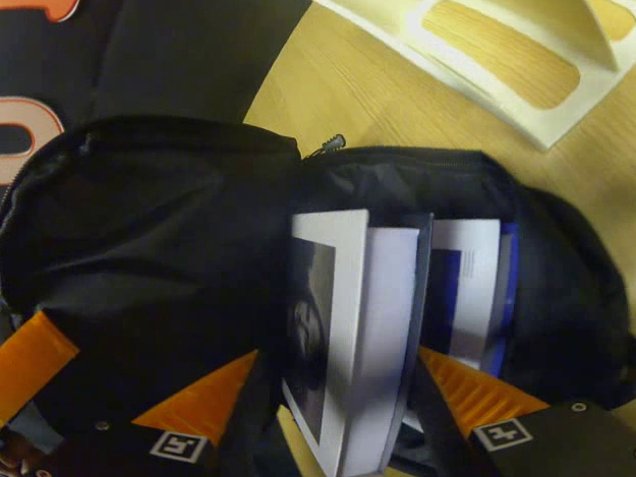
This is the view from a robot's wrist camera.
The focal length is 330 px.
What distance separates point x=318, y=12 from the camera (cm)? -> The depth is 38.6 centimeters.
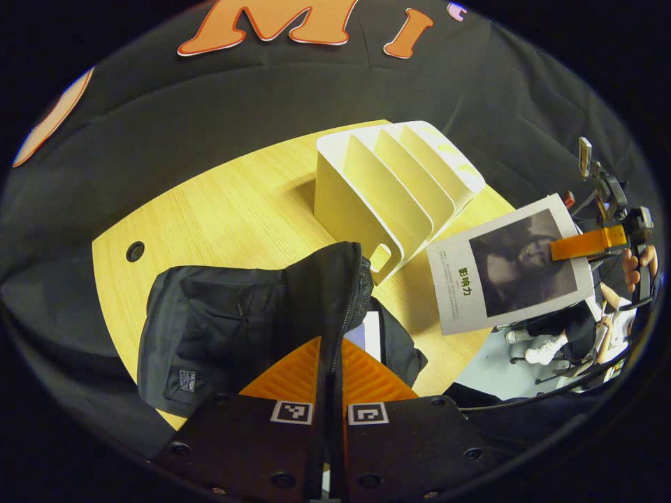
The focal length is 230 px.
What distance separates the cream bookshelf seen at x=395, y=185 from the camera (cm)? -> The depth is 34.2 centimeters.
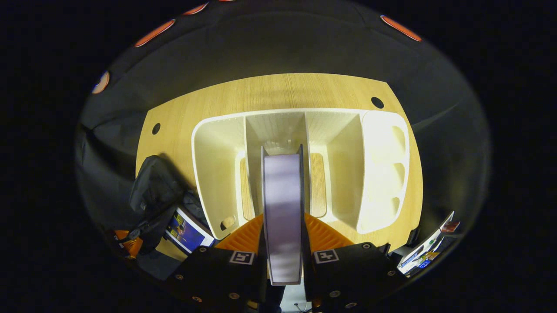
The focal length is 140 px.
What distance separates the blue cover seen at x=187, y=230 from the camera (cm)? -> The depth is 27.4 centimeters.
